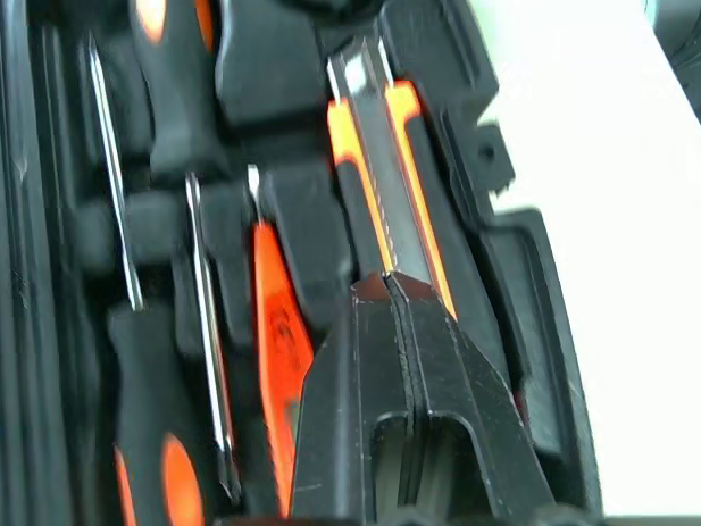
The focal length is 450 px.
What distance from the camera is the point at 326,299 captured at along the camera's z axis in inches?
5.23

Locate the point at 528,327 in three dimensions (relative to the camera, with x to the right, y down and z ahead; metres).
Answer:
(0.050, 0.018, 0.125)

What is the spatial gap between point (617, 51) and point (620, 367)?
11.9 cm

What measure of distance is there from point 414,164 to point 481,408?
9.3cm

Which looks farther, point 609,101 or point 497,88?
point 609,101

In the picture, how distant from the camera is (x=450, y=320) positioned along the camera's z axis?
0.073m

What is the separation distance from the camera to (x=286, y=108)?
0.152 metres

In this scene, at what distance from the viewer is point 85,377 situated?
12.8cm

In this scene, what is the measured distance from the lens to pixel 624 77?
0.168 meters

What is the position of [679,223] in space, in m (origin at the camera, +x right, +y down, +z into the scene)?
(0.116, -0.014, 0.156)

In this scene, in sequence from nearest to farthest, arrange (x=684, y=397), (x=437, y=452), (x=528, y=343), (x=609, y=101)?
(x=437, y=452) → (x=528, y=343) → (x=684, y=397) → (x=609, y=101)

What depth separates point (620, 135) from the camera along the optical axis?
0.164 m

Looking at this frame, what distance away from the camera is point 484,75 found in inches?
5.41

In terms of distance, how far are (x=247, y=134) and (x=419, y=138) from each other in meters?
0.059

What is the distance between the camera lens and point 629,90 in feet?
0.548

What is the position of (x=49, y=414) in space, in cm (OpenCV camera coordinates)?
(-8.3, 4.2, 12.2)

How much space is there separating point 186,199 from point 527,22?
0.145 meters

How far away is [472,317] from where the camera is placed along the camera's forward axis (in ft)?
0.420

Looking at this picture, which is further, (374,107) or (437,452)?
(374,107)

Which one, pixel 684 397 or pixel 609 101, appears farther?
pixel 609 101

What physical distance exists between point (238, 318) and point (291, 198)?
4.0 centimetres

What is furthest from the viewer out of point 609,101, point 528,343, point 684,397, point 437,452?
point 609,101

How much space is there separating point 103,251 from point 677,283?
0.189 meters
